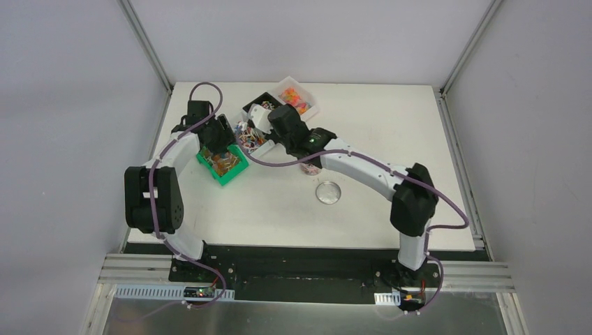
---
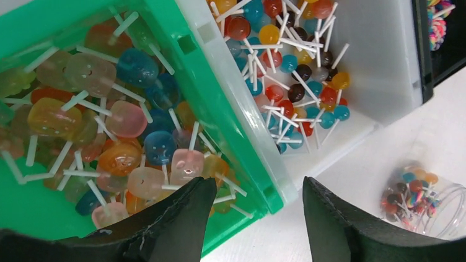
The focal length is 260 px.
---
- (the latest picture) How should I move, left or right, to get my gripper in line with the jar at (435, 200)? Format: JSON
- {"result": "right"}
